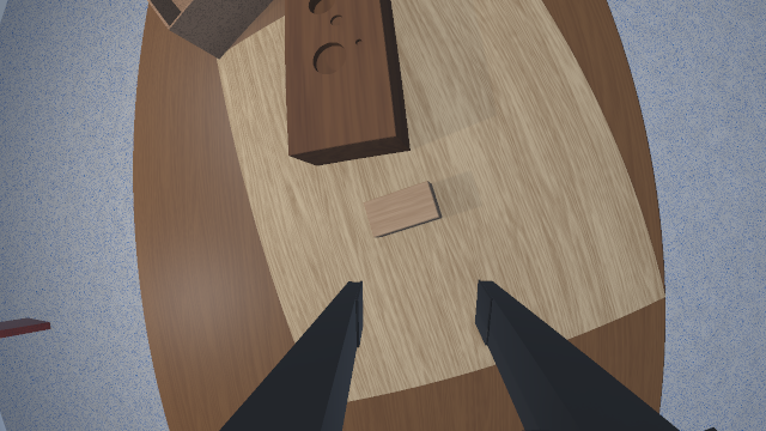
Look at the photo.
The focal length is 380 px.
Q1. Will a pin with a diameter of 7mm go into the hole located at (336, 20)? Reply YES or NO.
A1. YES

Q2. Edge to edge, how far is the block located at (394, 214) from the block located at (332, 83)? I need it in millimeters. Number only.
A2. 32

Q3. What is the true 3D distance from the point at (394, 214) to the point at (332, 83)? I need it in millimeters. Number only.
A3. 110

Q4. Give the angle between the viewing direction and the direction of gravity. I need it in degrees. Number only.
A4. 15

